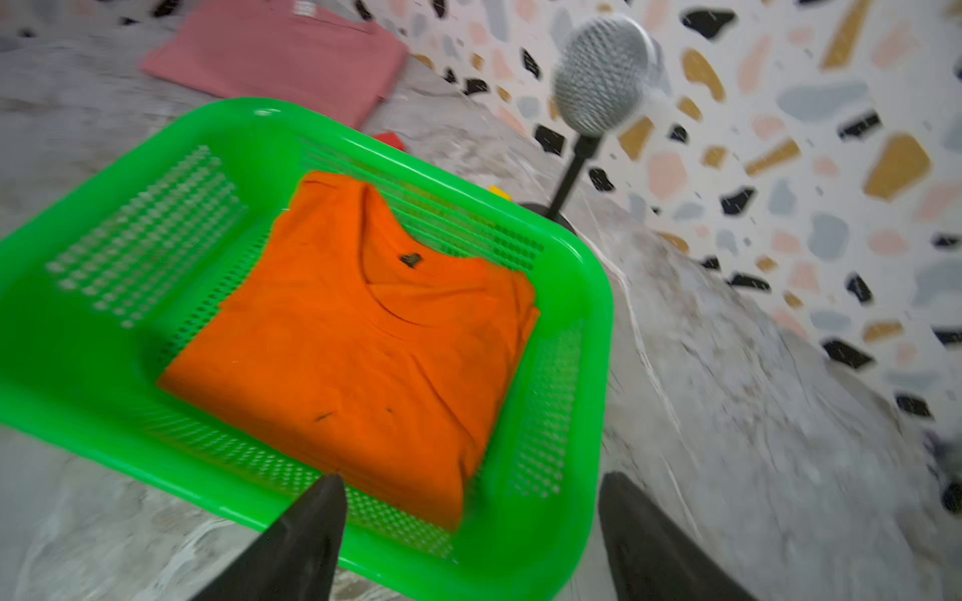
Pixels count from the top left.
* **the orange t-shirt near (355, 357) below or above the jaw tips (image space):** above
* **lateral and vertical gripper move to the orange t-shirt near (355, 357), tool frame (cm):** left 10, then down 8
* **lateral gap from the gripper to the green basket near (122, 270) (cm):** left 26
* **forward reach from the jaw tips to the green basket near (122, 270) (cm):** 16
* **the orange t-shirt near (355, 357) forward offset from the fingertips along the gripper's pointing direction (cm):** 17
